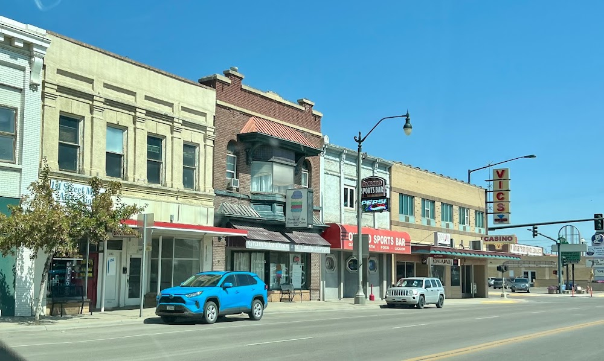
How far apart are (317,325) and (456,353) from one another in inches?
276

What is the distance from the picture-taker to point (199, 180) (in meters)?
27.7

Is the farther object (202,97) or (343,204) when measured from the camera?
(343,204)

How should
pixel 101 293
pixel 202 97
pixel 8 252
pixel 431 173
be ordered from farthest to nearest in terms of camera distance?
pixel 431 173
pixel 202 97
pixel 101 293
pixel 8 252

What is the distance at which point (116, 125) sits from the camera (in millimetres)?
24688

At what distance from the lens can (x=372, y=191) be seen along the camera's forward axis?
3359 centimetres

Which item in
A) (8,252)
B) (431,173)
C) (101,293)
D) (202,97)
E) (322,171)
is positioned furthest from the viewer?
(431,173)

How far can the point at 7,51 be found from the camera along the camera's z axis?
20.9 metres

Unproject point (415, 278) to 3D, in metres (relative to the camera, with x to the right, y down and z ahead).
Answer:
(5.61, 4.84, 32.66)

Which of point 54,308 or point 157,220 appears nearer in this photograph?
point 54,308

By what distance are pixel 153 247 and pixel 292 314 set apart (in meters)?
6.08

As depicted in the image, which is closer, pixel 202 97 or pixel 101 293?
pixel 101 293

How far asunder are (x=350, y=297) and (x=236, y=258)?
9.96 metres

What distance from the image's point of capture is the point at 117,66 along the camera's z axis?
24.8 meters

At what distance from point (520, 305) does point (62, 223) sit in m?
29.6

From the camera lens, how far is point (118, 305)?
24.8m

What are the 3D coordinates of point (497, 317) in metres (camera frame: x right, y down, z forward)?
(7.40, 5.21, 25.09)

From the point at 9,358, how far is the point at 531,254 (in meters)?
61.1

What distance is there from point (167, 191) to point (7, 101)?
7273mm

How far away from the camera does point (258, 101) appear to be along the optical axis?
31.4 m

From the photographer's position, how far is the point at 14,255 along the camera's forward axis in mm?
20391

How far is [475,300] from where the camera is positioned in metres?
44.3

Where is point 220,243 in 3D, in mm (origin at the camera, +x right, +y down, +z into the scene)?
(-3503, 2702, 28344)
